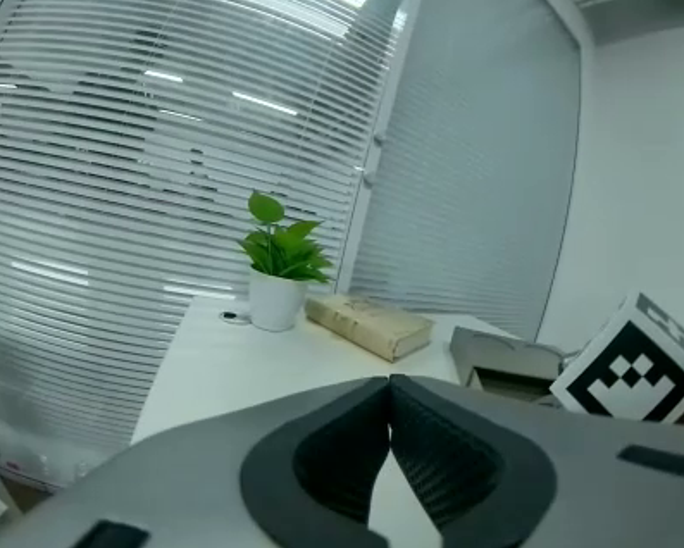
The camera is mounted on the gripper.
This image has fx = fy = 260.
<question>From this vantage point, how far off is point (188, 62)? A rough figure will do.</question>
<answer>41cm, roughly.</answer>
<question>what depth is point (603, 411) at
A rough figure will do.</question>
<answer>8cm from the camera.</answer>
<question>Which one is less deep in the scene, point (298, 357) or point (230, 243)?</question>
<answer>Point (298, 357), by the look of it.</answer>
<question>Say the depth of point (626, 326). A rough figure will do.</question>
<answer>Looks like 8cm.</answer>
